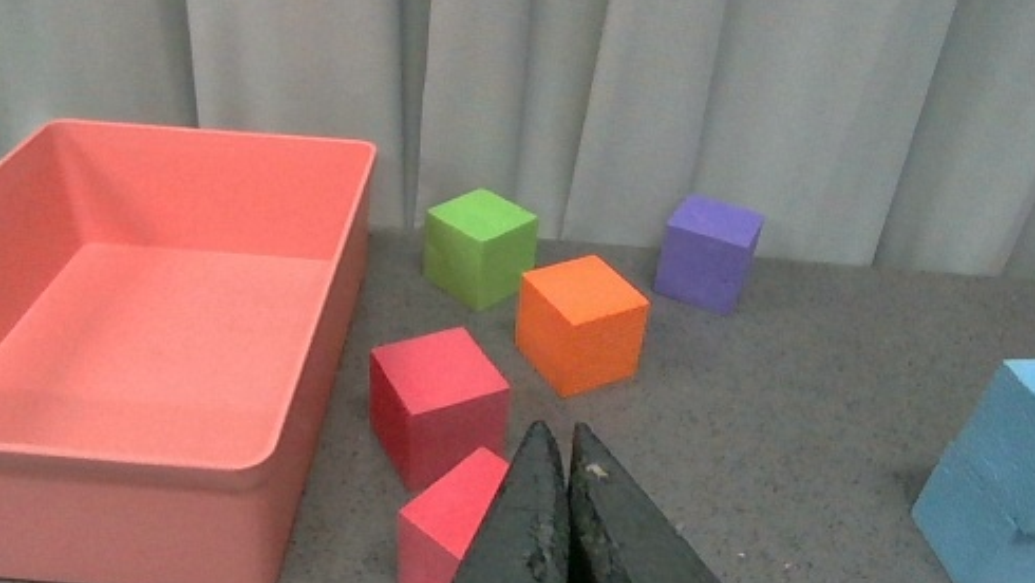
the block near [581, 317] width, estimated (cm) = 9.3
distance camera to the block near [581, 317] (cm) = 51.7
